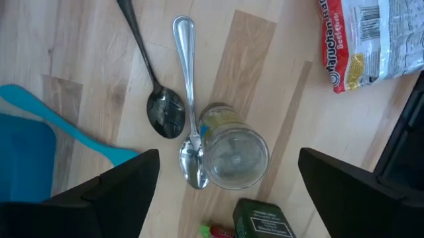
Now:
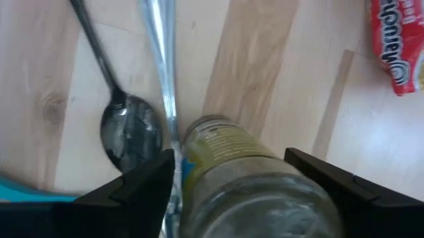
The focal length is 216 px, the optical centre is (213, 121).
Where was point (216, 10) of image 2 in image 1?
[221, 35]
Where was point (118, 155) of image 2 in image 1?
[161, 123]
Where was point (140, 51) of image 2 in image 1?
[172, 60]
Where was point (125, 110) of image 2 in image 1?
[164, 97]
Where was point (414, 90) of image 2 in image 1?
[344, 90]
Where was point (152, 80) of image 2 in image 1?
[179, 79]
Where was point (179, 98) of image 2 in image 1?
[196, 91]
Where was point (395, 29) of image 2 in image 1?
[334, 51]
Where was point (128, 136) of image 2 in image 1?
[166, 112]
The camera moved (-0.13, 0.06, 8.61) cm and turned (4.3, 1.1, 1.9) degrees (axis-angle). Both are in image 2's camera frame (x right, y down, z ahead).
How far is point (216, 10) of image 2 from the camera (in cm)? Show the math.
Match in image 1: (221, 35)
Lens distortion: small
Corrected for the turn = (221, 35) rotated by (-4.3, -1.1, -1.9) degrees = (214, 53)
Disparity in y = 53 − 10 = 43 px
Pixels from centre = 53 − 121 = -68 px
Depth = (focal length × move down − pixels from centre × move ahead) ÷ disparity = (216 × 0.06 − (-68) × 8.61) ÷ 43 = (12.96 − (-585.48)) ÷ 43 = 598.44 ÷ 43 = 13.9 cm
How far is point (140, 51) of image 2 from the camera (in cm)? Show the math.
Match in image 1: (172, 60)
Lens distortion: small
Corrected for the turn = (172, 60) rotated by (-4.3, -1.1, -1.9) degrees = (167, 78)
Disparity in x = 167 − 140 = 27 px
Pixels from centre = 167 − 213 = -46 px
Depth = (focal length × move right − pixels from centre × move ahead) ÷ disparity = (216 × (-0.13) − (-46) × 8.61) ÷ 27 = (-28.08 − (-396.06)) ÷ 27 = 367.98 ÷ 27 = 13.6 cm
